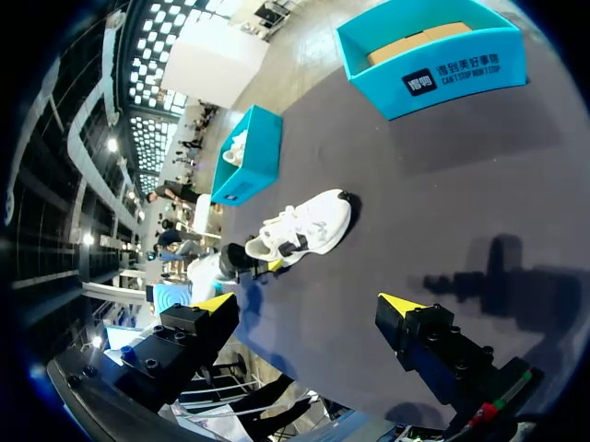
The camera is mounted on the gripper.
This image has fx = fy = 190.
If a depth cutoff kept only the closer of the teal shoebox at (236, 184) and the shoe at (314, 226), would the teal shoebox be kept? no
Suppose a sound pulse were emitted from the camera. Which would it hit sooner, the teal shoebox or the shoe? the shoe
